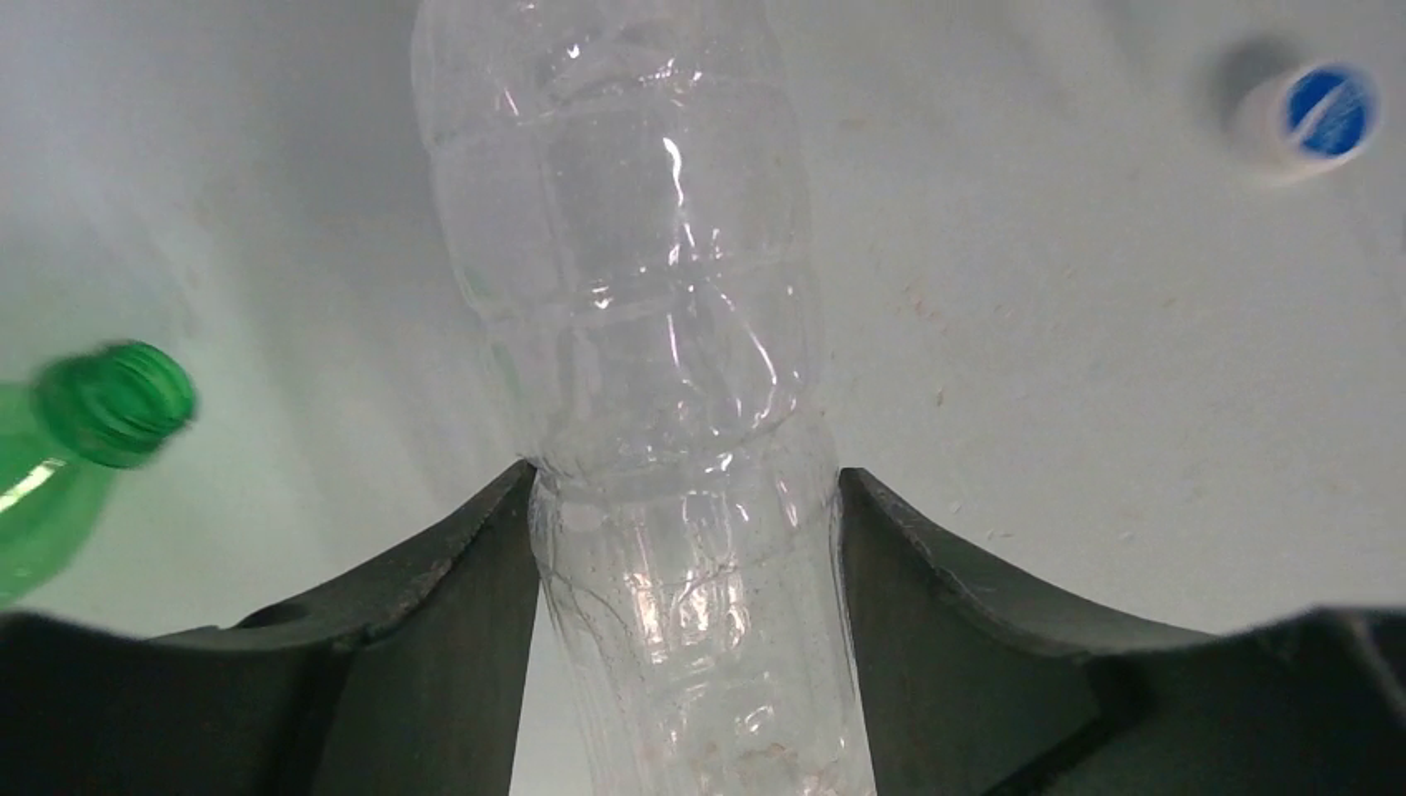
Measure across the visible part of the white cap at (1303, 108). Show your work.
Actual size ≈ 3.0 cm
Opposite edges: (1285, 72), (1333, 168)
Apparent size = sqrt((1333 - 1285)^2 + (168 - 72)^2) = 107 px
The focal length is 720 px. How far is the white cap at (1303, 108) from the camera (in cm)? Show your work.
Distance from the camera = focal length * actual size / apparent size = 720 * 3.0 / 107 = 20.2 cm
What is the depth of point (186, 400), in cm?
19.0
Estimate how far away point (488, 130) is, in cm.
15.3
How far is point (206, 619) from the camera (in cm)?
21.5
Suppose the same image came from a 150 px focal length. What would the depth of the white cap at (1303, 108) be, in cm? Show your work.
Distance from the camera = focal length * actual size / apparent size = 150 * 3.0 / 107 = 4.2 cm
